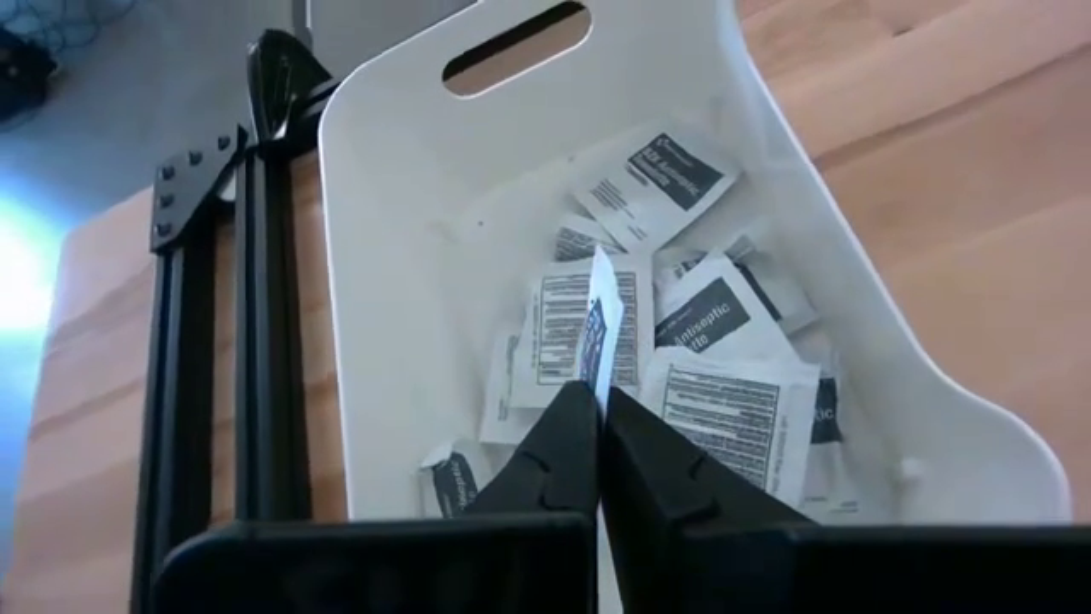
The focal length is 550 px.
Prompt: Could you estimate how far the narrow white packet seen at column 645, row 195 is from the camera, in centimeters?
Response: 21.6 centimeters

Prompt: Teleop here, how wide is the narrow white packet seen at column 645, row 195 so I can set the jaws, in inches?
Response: 2.0 inches

